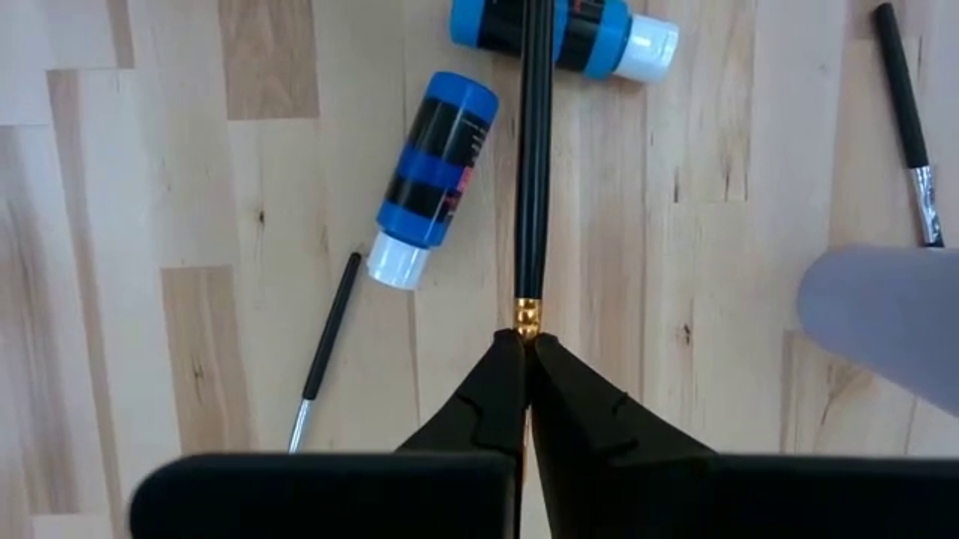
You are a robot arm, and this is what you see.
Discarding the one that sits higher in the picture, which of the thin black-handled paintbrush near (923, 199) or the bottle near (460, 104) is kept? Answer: the thin black-handled paintbrush
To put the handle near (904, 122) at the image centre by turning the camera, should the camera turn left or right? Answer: right
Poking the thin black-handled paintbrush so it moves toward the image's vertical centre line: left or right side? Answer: right
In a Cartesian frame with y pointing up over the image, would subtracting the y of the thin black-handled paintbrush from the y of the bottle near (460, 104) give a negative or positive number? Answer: positive
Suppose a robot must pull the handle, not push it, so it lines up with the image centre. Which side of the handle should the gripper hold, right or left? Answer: left
